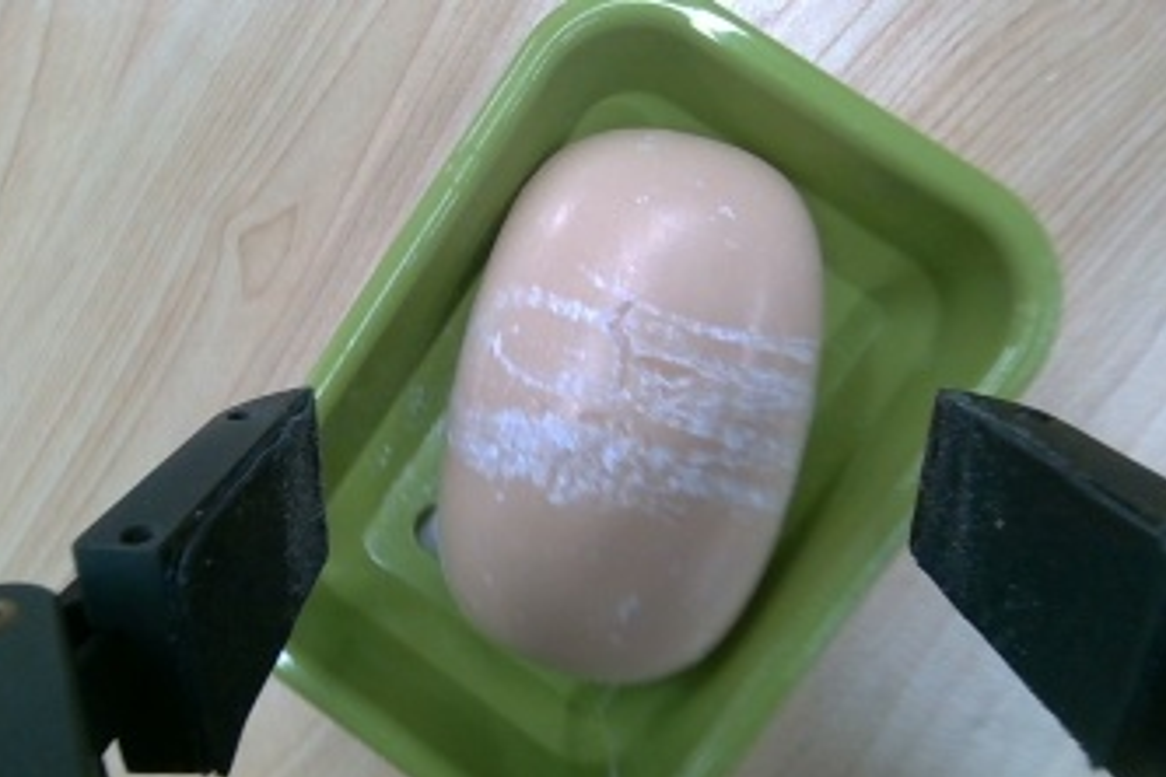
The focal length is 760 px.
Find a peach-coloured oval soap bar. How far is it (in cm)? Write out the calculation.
Position in the image: (635, 393)
Endpoints: (564, 670), (698, 137)
Span in the image = √((698 − 564)² + (670 − 137)²) = 550 px
True span ≈ 7.9 cm
Distance from the camera = focal length × true span / span in the image = 760 × 7.9 / 550 = 10.9 cm
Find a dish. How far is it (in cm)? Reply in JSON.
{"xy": [922, 264], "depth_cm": 12.5}
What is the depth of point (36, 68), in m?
0.162
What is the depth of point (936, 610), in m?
0.146
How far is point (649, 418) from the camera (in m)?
0.100
